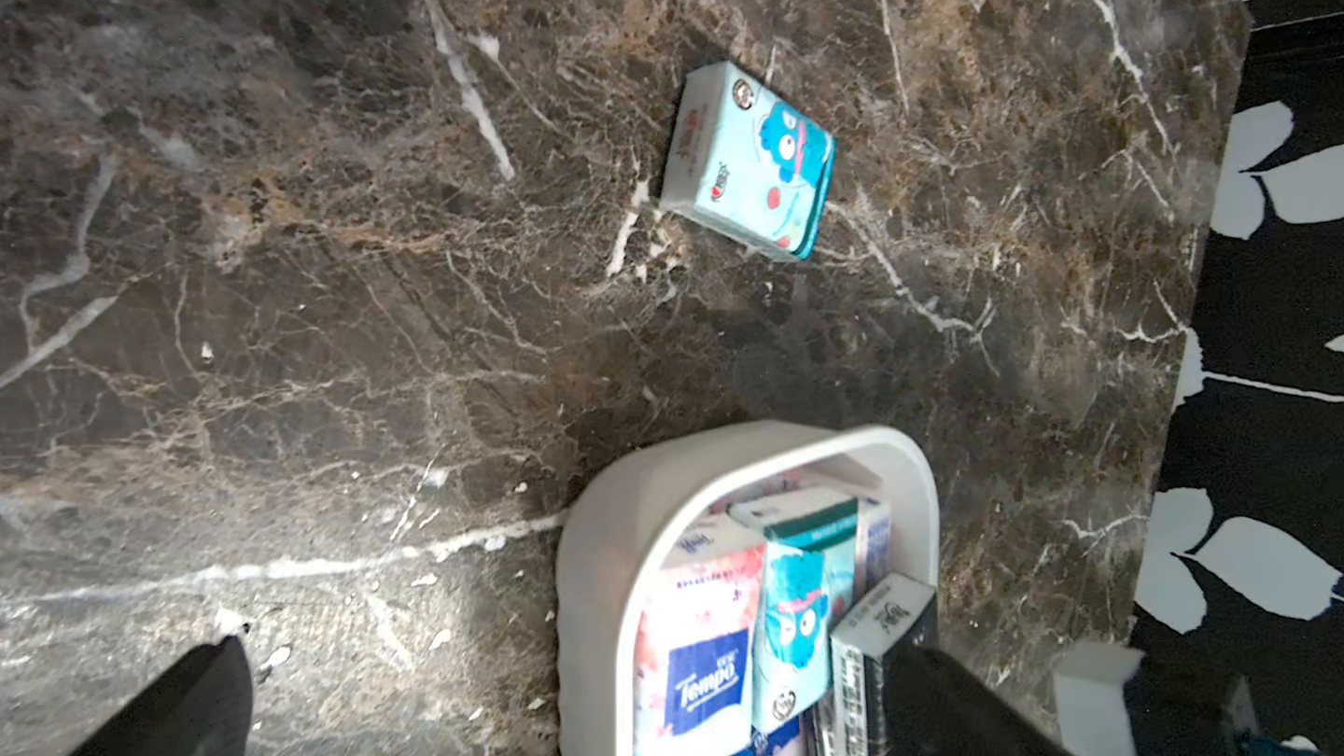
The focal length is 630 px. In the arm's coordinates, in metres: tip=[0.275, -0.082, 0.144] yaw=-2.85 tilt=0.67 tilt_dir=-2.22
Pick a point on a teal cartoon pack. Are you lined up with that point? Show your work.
Teal cartoon pack: pixel (749, 164)
Going straight down, the gripper lands at: (364, 455)
Error right in the image ≈ 0.137 m
Error up in the image ≈ 0.092 m
Image right, in the arm's axes = (cos(yaw), sin(yaw)) = (cos(-2.85), sin(-2.85)) = (-0.958, -0.287)
Image up, in the arm's axes = (-sin(yaw), cos(yaw)) = (0.287, -0.958)
Move = error right · image right + error up · image up = 0.137 · (-0.958, -0.287) + 0.092 · (0.287, -0.958) = (-0.105, -0.127) m
New position = tip + move = (0.275, -0.082) + (-0.105, -0.127) = (0.170, -0.209) m
Distance to move = √((-0.105)² + (-0.127)²) = 0.165 m
Lined up (within 0.02 m)? 0.165 ≥ 0.02, so no
